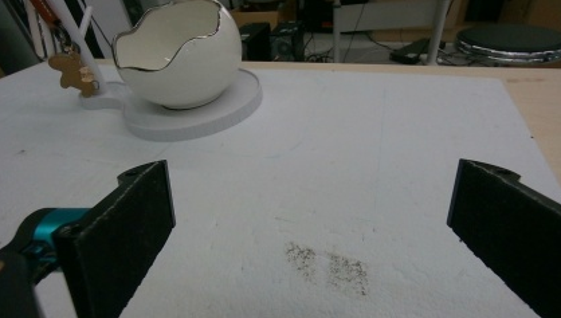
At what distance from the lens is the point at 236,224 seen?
0.206m

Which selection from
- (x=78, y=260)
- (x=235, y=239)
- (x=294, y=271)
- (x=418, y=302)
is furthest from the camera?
(x=235, y=239)

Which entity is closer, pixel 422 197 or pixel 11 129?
pixel 422 197

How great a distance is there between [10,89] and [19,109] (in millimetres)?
114

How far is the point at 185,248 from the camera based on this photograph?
0.194 m

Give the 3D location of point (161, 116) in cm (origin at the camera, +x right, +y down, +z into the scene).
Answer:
(-13.0, -4.7, 31.8)

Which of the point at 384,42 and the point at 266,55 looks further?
the point at 384,42

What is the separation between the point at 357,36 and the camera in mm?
2557

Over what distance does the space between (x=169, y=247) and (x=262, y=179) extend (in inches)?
3.42

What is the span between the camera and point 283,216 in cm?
20.8

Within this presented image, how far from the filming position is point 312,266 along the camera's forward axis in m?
0.175

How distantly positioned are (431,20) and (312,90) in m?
1.942

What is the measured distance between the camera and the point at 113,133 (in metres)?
0.327

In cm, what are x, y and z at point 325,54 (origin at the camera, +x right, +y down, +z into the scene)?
(33.1, -77.4, 215.4)

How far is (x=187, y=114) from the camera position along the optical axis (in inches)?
12.35

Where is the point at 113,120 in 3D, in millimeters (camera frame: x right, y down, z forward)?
(-204, -47, 353)

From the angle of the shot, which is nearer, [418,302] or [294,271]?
[418,302]

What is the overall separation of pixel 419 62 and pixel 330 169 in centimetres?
203.2

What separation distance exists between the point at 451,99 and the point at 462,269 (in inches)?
8.15

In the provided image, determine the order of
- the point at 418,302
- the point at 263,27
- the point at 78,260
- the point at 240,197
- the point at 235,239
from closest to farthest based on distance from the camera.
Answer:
the point at 78,260, the point at 418,302, the point at 235,239, the point at 240,197, the point at 263,27

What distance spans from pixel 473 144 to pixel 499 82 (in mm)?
135

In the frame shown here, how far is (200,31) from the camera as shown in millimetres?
338

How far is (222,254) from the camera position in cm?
18.8
